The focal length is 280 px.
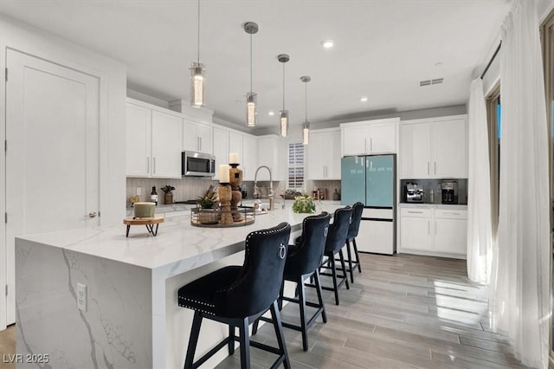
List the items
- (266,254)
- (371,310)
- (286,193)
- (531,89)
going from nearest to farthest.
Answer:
1. (266,254)
2. (531,89)
3. (371,310)
4. (286,193)

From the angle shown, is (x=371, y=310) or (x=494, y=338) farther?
(x=371, y=310)

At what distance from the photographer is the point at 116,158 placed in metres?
3.29

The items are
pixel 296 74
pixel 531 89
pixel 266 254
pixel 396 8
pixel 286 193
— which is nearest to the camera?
pixel 266 254

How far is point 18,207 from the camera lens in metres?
2.49

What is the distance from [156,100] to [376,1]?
3689 millimetres

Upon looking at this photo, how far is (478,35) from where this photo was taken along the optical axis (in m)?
2.71

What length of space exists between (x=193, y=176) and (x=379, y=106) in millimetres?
3530

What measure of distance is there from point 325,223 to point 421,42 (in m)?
2.14

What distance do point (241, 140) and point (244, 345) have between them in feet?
16.8

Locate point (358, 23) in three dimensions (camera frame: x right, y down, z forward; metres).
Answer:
(0.73, -1.43, 2.52)

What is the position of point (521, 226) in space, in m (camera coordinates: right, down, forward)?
(1.66, 0.28, 1.92)

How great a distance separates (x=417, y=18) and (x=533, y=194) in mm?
1670

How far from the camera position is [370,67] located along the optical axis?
11.3ft

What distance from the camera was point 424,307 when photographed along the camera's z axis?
288 cm

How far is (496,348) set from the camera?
7.10 feet

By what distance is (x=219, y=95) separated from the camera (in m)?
4.53

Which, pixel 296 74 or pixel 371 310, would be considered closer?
pixel 371 310

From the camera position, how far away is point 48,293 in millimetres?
1488

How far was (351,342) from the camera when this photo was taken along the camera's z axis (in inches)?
88.2

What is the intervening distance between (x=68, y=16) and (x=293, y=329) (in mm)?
3231

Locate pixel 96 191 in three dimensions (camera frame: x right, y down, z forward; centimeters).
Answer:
(-197, 8, 310)

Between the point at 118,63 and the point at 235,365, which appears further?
the point at 118,63
